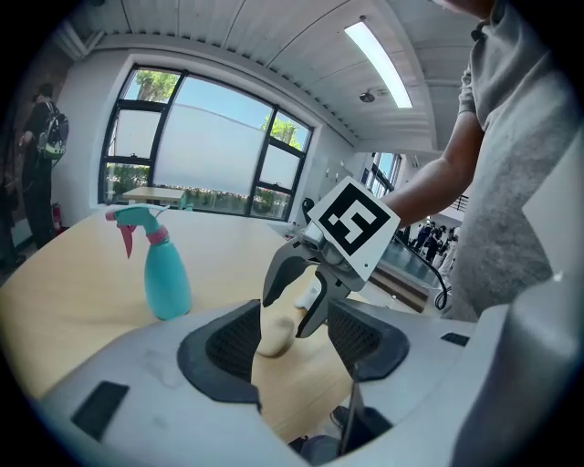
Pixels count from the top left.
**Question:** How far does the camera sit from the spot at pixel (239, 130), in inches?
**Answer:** 75.4 inches.

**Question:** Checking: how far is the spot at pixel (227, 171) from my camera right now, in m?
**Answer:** 2.105 metres.

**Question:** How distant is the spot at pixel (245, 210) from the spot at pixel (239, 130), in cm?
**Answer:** 143.0 centimetres.

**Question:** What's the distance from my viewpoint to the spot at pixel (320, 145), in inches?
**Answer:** 99.5 inches.

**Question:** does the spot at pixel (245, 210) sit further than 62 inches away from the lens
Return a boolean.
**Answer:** True

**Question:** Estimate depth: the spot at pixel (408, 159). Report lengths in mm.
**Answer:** 4695 millimetres.

